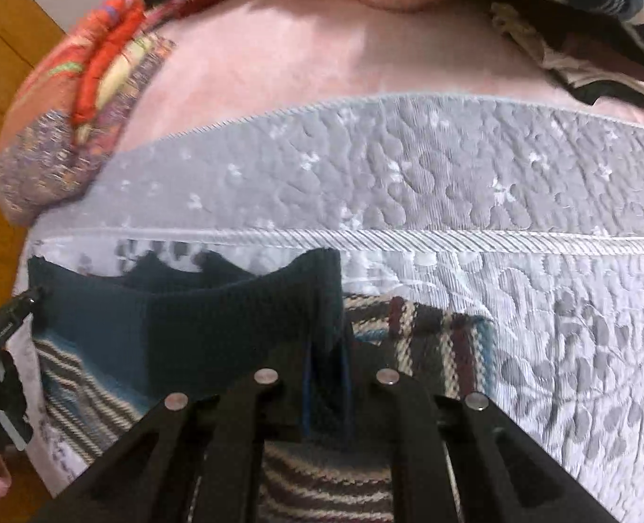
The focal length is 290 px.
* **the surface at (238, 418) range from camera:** 63 millimetres
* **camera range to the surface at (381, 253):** 216 millimetres
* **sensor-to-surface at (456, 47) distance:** 257 millimetres
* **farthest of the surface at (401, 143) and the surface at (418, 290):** The surface at (401, 143)
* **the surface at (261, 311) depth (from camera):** 148 millimetres
